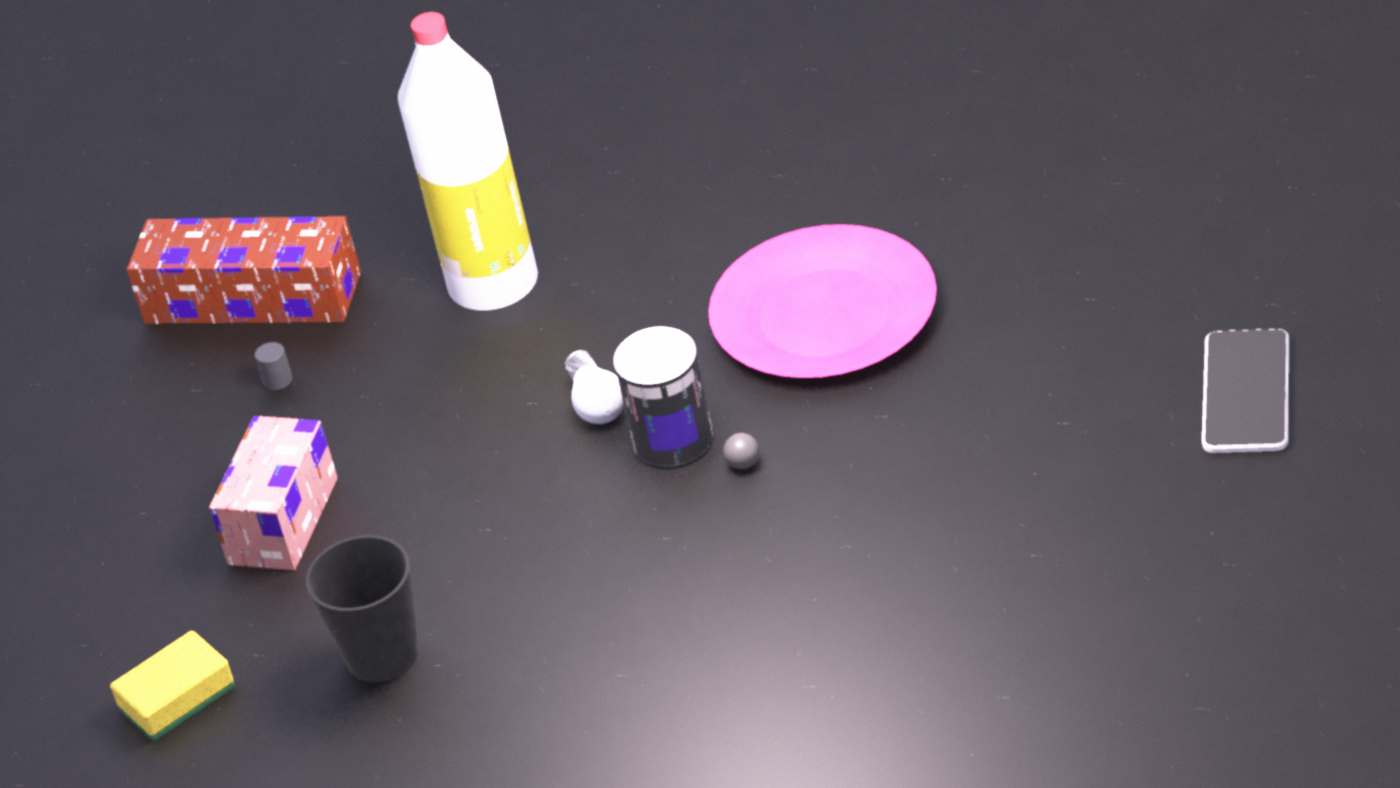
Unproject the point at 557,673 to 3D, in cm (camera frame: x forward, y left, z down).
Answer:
(339.1, 12.2, 24.0)

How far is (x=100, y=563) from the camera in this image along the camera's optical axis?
3.583m

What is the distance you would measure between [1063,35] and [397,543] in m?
0.959

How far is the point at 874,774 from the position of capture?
3.249m

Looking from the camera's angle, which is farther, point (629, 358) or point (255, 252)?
point (255, 252)

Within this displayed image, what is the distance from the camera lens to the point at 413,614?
339.9 centimetres

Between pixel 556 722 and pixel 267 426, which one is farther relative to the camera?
pixel 267 426

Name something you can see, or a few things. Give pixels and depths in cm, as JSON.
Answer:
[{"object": "ball", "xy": [741, 451], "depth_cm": 352.1}, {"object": "can", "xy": [663, 396], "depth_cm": 349.8}]

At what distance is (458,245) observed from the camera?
12.175 feet

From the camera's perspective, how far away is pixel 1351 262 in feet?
11.878

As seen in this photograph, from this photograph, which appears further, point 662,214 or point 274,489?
point 662,214

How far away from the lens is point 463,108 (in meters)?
3.607

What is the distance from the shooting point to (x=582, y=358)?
3.634 metres

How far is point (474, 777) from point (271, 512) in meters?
0.336

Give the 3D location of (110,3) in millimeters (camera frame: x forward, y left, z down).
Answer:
(4233, 632, -419)

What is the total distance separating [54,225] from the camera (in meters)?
3.962

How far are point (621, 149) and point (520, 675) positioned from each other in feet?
2.333

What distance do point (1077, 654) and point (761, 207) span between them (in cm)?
68.8
